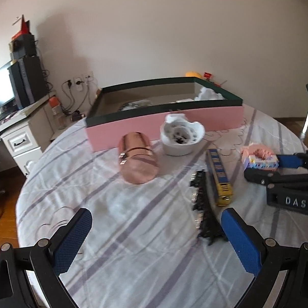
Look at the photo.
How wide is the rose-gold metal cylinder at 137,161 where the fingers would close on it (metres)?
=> About 0.042 m across.
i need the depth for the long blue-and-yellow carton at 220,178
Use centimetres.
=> Around 15.5 cm.
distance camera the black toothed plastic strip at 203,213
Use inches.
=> I'd estimate 5.3 in.
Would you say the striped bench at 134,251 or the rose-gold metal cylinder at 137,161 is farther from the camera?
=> The rose-gold metal cylinder sits farther back.
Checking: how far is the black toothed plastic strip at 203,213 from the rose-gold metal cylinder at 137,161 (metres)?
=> approx 0.086 m
